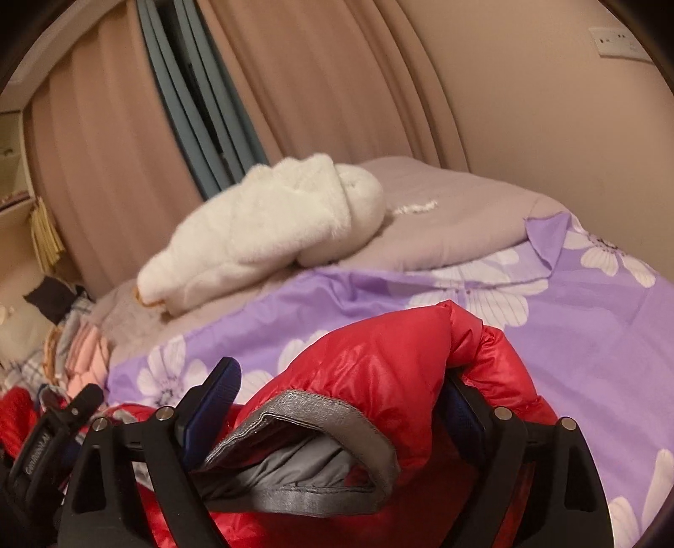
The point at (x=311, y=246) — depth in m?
Roughly 0.392 meters from the viewpoint.
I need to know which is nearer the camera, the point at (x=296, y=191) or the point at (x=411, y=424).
The point at (x=411, y=424) is in front.
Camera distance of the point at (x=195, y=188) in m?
Estimated at 0.972 meters.
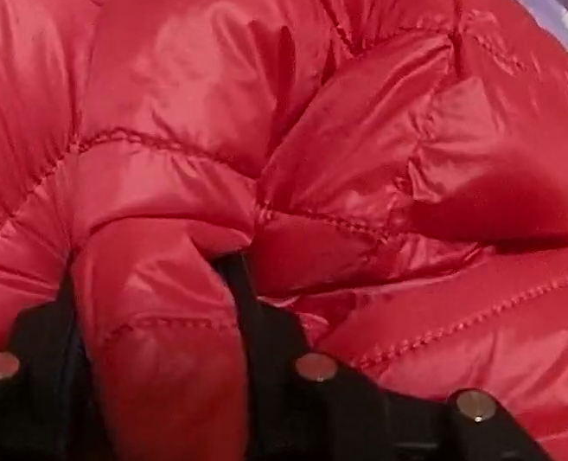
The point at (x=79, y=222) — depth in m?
Roughly 0.092 meters from the viewpoint.
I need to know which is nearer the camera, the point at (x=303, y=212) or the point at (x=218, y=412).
The point at (x=218, y=412) is in front.
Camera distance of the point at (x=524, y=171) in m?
Estimated at 0.106 meters.
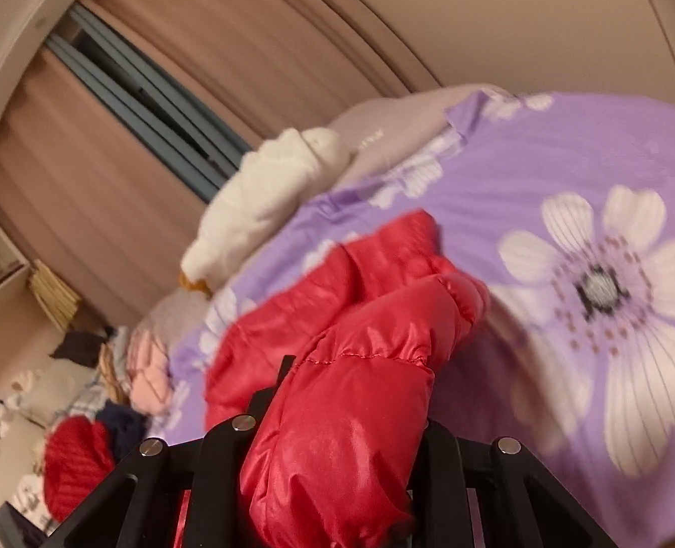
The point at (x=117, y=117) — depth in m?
Roughly 1.086 meters from the viewpoint.
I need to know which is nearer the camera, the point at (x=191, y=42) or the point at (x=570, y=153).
The point at (x=570, y=153) is in front.
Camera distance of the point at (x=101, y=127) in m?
Estimated at 1.079 meters.
